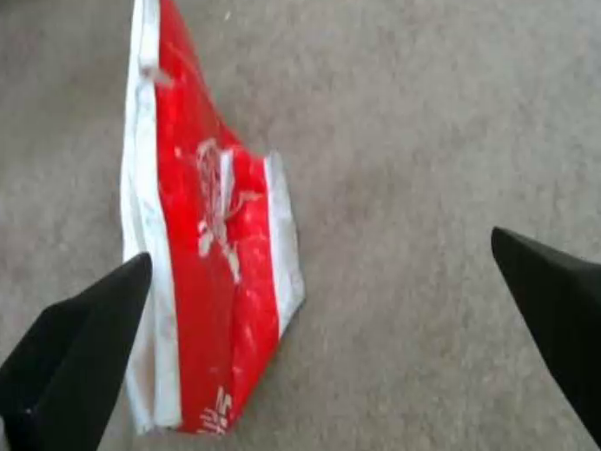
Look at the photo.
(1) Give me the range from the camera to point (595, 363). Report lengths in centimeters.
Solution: From the lens, point (595, 363) is about 9.0 cm away.
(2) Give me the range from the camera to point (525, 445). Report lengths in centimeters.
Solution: From the lens, point (525, 445) is about 18.7 cm away.
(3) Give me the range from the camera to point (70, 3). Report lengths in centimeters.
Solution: From the lens, point (70, 3) is about 30.6 cm away.
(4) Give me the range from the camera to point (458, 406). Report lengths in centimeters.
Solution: From the lens, point (458, 406) is about 19.4 cm away.
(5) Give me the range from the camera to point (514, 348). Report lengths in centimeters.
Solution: From the lens, point (514, 348) is about 20.3 cm away.
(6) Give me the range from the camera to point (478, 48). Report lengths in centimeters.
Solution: From the lens, point (478, 48) is about 27.3 cm away.
